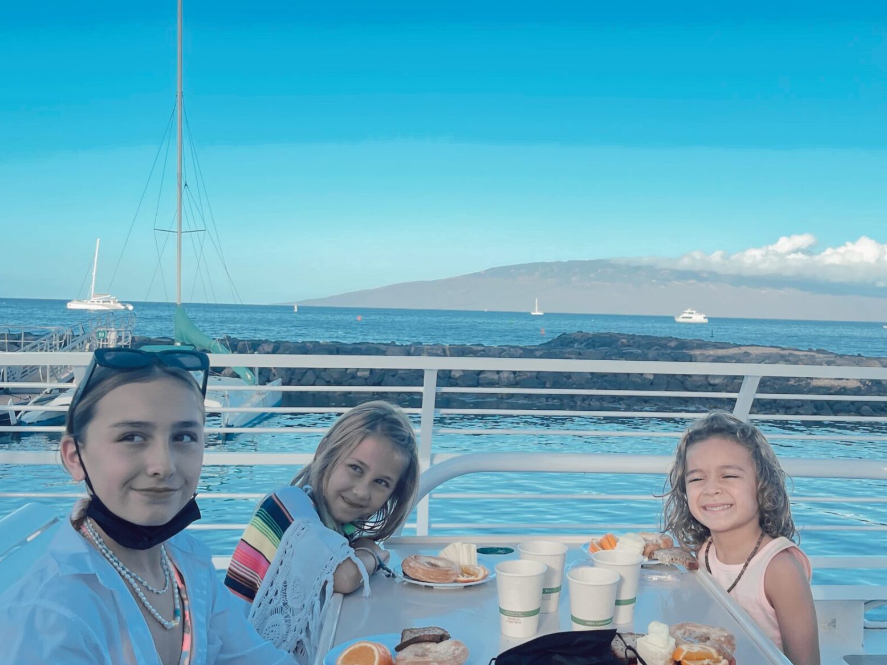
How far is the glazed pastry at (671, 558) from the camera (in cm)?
217.6
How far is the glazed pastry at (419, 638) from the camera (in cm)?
150.1
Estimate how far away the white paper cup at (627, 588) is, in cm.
171.2
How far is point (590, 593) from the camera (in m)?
1.55
